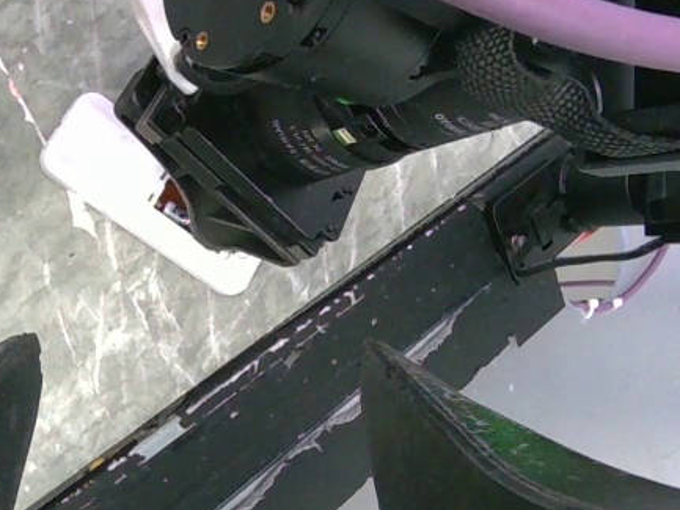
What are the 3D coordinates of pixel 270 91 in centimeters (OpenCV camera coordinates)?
(-2.4, -5.4, 22.5)

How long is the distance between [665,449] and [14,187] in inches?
24.56

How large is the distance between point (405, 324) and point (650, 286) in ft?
0.983

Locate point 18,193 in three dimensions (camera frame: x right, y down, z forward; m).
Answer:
(-0.159, -0.031, 0.314)

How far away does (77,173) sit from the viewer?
316 mm

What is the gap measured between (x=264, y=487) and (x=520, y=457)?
33.7 centimetres

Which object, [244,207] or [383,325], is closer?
[244,207]

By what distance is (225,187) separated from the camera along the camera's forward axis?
0.844ft

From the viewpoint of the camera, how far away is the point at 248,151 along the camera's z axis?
24.1 centimetres

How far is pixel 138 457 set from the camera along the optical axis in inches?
13.82

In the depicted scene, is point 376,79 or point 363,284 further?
point 363,284

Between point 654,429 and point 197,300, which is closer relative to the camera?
point 197,300

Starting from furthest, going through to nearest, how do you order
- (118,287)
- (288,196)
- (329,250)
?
1. (329,250)
2. (118,287)
3. (288,196)

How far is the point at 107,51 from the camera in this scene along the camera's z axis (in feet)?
1.131

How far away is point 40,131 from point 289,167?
6.14 inches

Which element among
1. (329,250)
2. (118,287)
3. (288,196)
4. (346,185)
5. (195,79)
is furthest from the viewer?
(329,250)

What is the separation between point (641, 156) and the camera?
165 mm

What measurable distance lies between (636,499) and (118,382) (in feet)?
1.036

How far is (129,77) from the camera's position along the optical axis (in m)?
0.353

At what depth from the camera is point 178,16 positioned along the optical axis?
0.152m

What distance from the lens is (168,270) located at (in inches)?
14.39

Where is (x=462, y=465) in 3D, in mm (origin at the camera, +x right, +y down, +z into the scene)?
(15, 27, 88)

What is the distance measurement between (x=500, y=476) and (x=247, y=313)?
1.068ft
